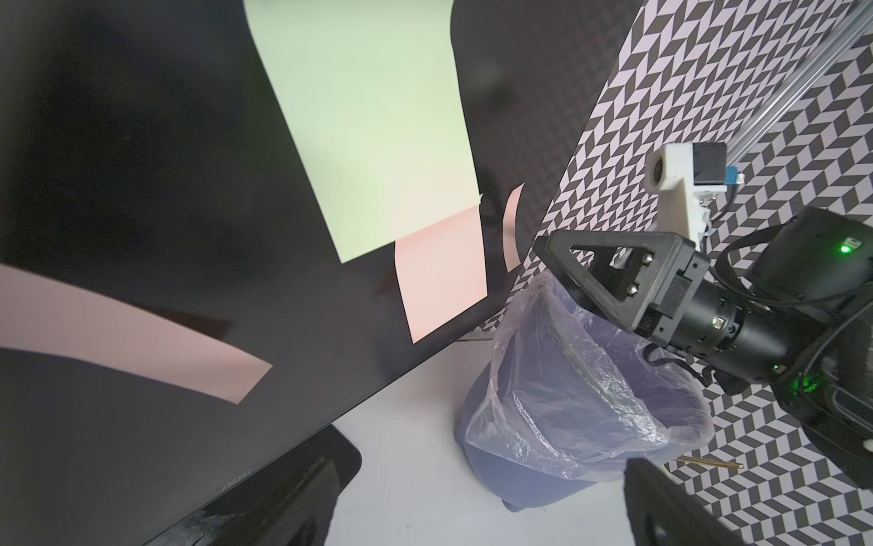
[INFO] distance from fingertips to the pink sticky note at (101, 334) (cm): 10.8
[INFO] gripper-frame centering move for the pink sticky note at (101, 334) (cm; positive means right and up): -10.1, 3.7
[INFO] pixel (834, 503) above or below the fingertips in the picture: below
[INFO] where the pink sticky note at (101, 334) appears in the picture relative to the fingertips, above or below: above
